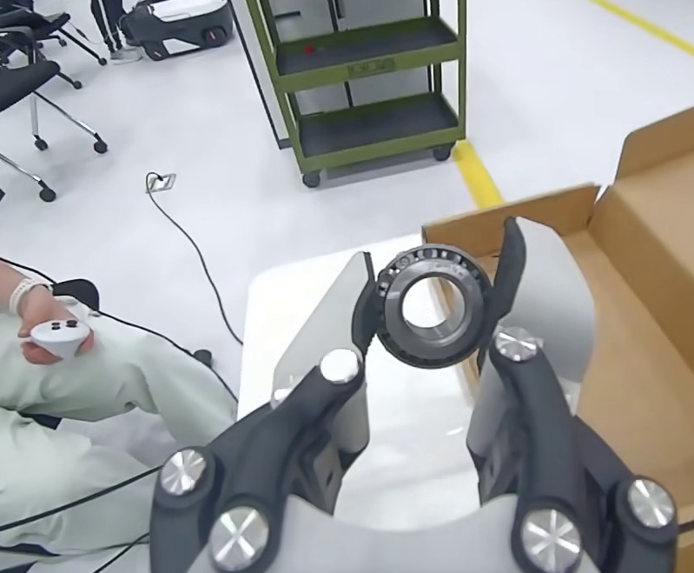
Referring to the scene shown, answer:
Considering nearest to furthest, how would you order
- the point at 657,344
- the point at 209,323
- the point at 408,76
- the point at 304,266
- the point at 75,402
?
1. the point at 657,344
2. the point at 304,266
3. the point at 75,402
4. the point at 209,323
5. the point at 408,76

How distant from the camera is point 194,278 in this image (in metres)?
1.456

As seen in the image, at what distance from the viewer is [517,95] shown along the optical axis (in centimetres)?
171.8

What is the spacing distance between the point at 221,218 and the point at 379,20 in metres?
0.950

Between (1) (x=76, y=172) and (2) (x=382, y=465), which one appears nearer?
(2) (x=382, y=465)

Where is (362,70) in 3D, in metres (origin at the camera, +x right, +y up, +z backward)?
(0.036, 0.697, -1.296)

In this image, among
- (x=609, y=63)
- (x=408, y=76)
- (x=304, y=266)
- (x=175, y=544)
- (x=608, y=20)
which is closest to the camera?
(x=175, y=544)

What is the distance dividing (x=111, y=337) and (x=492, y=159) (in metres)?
1.317

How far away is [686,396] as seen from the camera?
1.054 feet

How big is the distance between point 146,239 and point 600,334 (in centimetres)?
163.2

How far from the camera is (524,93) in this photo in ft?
5.624

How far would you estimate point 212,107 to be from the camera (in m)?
2.288

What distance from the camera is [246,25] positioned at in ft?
4.905

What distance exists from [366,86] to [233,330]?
1087 mm

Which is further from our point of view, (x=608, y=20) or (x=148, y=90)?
(x=148, y=90)

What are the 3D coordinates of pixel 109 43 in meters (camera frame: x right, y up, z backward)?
(-1.818, 1.841, -3.201)

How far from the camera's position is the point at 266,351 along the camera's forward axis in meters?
0.483

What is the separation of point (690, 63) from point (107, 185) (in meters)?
2.763

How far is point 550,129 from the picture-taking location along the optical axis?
1.509 meters

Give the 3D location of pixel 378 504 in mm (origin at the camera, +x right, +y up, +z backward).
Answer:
(24, -181, -355)

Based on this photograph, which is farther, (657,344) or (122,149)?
(122,149)

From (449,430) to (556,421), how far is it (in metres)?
0.327

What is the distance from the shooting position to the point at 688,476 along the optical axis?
0.947 feet
